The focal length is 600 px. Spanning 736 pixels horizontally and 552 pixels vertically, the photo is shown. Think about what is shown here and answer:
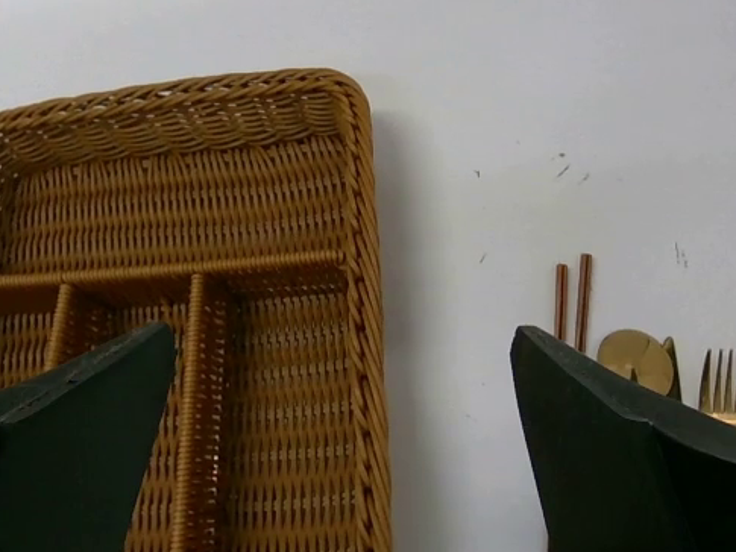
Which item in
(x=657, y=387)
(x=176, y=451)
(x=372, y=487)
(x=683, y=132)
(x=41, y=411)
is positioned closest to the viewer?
(x=41, y=411)

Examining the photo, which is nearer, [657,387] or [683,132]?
[657,387]

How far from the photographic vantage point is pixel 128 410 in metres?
0.123

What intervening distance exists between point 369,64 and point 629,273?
23.3cm

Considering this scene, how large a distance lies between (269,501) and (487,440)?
5.06 inches

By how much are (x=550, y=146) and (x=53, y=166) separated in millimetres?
354

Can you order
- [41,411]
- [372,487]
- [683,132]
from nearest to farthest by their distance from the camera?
[41,411]
[372,487]
[683,132]

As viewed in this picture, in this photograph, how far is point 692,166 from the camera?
375mm

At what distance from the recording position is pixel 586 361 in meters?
0.116

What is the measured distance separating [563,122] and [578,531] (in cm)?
34.2

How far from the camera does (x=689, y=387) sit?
334 mm

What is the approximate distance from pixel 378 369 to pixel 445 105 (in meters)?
0.207

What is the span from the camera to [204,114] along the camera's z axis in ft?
1.297

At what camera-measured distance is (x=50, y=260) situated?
0.410 m

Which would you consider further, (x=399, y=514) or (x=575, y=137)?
(x=575, y=137)

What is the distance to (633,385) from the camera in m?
0.103

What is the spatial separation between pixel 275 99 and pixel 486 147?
0.144m

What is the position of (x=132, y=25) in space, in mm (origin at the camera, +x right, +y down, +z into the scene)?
(-194, -207, 482)

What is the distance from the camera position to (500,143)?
399 mm

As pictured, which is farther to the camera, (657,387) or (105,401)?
(657,387)

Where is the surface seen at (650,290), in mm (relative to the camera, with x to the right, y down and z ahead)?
(168, 8, 354)

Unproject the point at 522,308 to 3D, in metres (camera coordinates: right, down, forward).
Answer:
(0.094, 0.020, 0.362)

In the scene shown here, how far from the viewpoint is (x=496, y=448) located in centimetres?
33.9
